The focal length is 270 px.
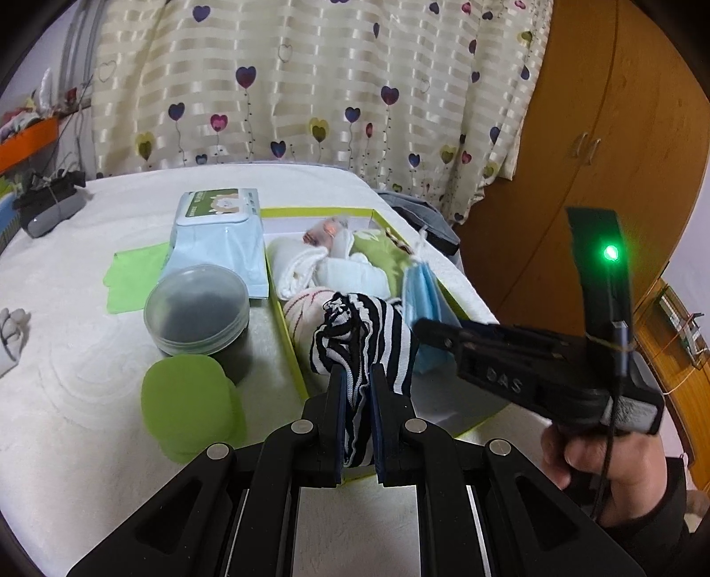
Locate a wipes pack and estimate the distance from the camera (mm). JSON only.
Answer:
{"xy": [217, 239], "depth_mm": 189}

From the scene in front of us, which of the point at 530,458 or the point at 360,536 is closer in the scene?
the point at 360,536

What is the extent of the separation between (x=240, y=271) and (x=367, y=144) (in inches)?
28.87

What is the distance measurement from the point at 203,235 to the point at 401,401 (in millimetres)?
183

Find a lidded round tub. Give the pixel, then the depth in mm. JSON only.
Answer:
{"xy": [197, 310], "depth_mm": 142}

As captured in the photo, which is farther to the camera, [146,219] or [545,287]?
[545,287]

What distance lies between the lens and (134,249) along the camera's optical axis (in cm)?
22.9

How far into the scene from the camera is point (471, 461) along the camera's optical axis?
2.54 inches

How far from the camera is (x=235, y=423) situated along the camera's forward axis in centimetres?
11.2

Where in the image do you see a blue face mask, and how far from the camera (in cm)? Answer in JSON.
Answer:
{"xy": [421, 292], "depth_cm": 21.4}

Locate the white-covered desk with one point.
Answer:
[88, 391]

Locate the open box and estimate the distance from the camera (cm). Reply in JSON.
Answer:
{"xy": [290, 350], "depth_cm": 17.6}

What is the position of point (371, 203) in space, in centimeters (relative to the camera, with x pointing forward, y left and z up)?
(44.9, -2.9, 16.9)

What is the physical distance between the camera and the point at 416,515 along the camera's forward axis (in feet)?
0.428

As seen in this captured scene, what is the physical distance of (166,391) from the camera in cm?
10.1

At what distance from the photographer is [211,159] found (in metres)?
0.576

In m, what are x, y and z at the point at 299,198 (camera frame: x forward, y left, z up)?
(0.401, 0.085, 0.161)

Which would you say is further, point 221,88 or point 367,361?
point 221,88

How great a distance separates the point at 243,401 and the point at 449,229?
0.741 metres

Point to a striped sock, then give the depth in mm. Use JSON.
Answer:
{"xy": [362, 337], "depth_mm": 123}

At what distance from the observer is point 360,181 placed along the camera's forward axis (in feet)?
1.723

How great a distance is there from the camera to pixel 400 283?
0.231 metres

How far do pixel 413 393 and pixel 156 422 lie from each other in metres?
0.173
